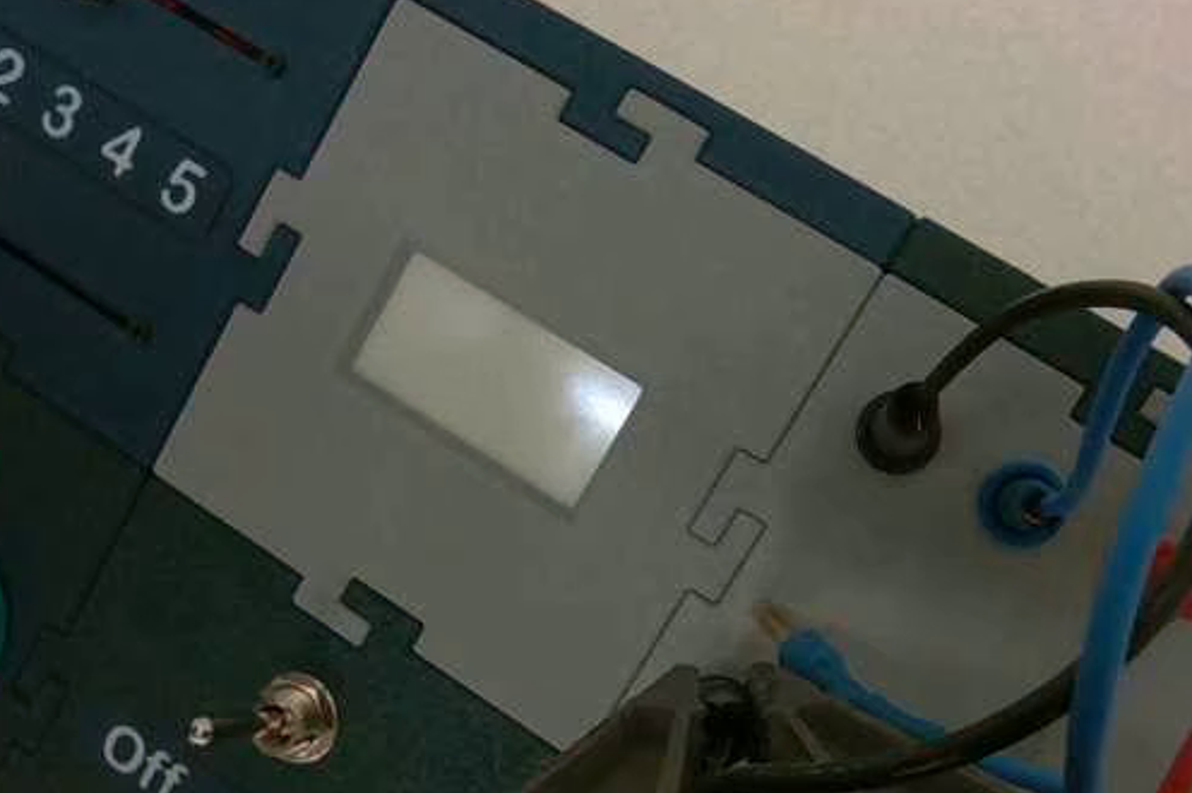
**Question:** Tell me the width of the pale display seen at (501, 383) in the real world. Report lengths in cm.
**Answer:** Approximately 2.5cm.

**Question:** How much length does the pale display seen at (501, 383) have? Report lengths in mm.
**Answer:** It's 50mm long.

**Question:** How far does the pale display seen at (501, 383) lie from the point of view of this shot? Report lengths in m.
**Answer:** Its depth is about 0.183m.

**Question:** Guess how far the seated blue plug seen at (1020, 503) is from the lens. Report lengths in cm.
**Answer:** It's roughly 16.4cm from the lens.

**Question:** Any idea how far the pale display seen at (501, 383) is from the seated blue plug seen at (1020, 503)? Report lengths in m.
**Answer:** Close to 0.091m.

